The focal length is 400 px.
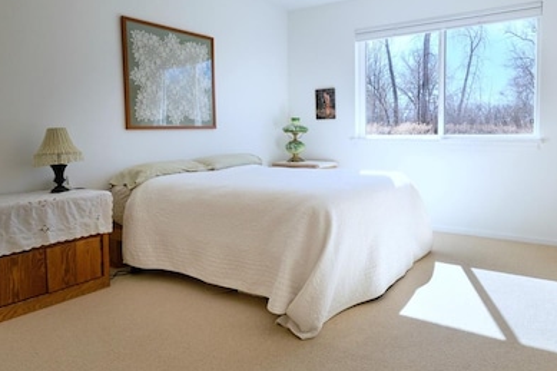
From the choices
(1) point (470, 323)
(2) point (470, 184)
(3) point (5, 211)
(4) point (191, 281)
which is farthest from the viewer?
(2) point (470, 184)

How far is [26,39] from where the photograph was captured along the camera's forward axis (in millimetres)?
2885

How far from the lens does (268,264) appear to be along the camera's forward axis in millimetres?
2407

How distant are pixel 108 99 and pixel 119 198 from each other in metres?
0.79

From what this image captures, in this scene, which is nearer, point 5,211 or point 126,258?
point 5,211

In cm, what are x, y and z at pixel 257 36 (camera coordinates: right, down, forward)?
(-22, -169, 448)

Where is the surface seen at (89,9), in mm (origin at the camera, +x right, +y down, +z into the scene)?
(-1394, -1339, 3169)

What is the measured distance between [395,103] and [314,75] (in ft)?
3.54

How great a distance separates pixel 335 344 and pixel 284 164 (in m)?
2.71

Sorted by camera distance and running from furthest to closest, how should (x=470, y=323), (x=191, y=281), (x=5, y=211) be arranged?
(x=191, y=281), (x=5, y=211), (x=470, y=323)

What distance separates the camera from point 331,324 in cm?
220

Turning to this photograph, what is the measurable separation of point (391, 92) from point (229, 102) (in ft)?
5.74

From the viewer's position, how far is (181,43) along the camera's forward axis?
12.2 feet

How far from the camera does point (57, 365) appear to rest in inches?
79.9

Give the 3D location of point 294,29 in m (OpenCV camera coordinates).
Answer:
(0.21, -1.92, 4.79)

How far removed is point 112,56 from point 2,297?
183cm

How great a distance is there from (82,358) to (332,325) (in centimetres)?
118

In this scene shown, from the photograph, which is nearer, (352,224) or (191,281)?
(352,224)

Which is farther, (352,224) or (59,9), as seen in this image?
(59,9)

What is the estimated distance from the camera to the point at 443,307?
7.48 ft

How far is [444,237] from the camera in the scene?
3.71 meters

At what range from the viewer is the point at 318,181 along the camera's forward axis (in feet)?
9.29

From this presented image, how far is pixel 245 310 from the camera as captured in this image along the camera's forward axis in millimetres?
2472
